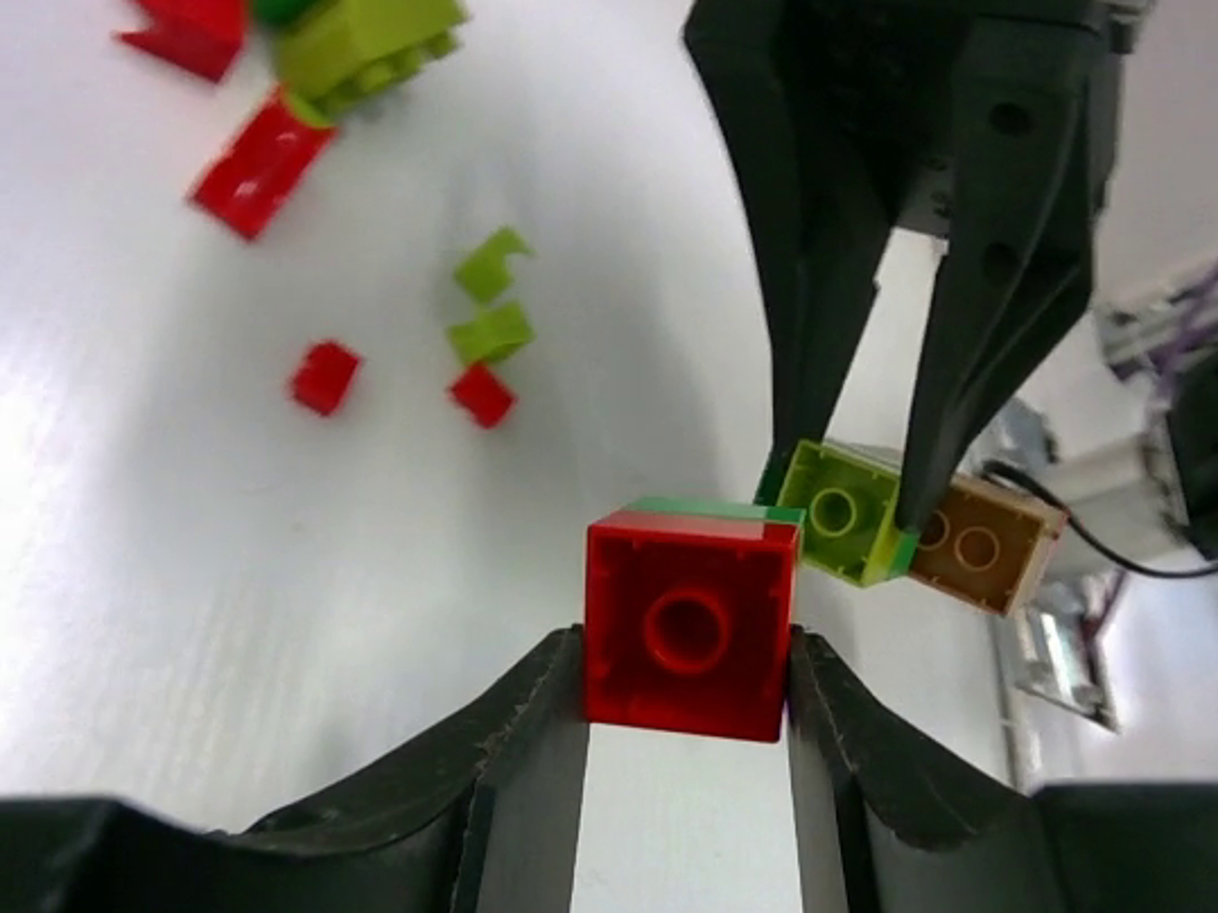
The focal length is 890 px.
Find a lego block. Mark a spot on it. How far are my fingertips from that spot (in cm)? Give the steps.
Where the fingertips would meet: pixel (687, 653), depth ≈ 14.9 cm
Lego block: pixel (690, 593), depth ≈ 13.7 cm
Forward = object depth − fingertip depth = 13.7 − 14.9 = -1.2 cm
Right of the fingertips ≈ 0.1 cm
Down from the fingertips ≈ -1.1 cm
Distance = √(forward² + right² + down²) = √((-1.2)² + 0.1² + (-1.1)²) = 1.6 cm
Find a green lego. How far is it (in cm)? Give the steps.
Position in the image: (484, 276)
Edge pixels: (467, 293), (523, 237)
Size in the image = √((523 − 467)² + (293 − 237)²) = 79 px
Actual size ≈ 2.3 cm
Distance from the camera = focal length × actual size ÷ size in the image = 890 × 2.3 ÷ 79 = 25.9 cm
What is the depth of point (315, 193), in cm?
22.7
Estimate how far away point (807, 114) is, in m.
0.190
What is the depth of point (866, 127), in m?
0.204
